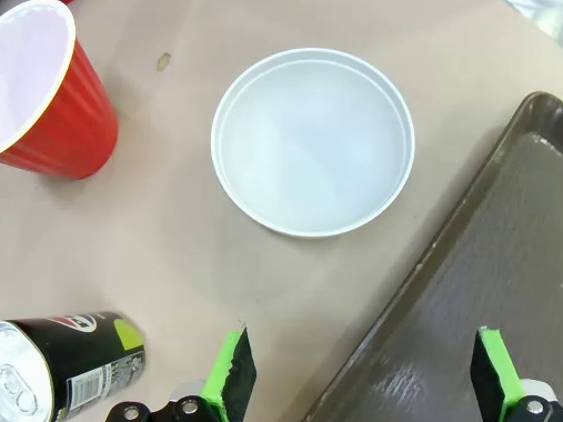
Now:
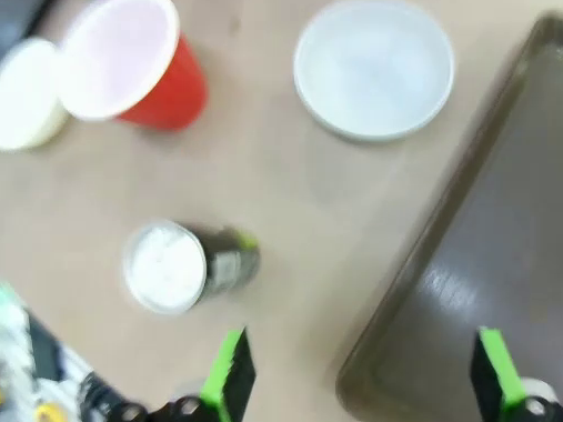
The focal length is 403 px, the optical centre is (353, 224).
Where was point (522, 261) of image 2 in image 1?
[466, 394]
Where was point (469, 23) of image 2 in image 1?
[441, 97]
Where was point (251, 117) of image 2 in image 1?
[159, 179]
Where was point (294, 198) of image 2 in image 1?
[196, 289]
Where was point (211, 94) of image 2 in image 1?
[120, 143]
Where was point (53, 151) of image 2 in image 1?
out of view
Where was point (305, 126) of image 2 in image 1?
[221, 201]
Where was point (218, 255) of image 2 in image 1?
[76, 372]
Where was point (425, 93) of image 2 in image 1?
[374, 181]
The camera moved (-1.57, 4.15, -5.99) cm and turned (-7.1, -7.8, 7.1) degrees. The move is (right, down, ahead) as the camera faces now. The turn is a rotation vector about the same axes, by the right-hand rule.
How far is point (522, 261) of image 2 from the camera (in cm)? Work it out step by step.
Same point in image 1: (466, 394)
Lens distortion: too large to triangulate
Depth ≈ 30.5 cm
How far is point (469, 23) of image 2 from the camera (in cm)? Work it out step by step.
Same point in image 1: (441, 97)
Lens distortion: too large to triangulate
Depth ≈ 32.0 cm
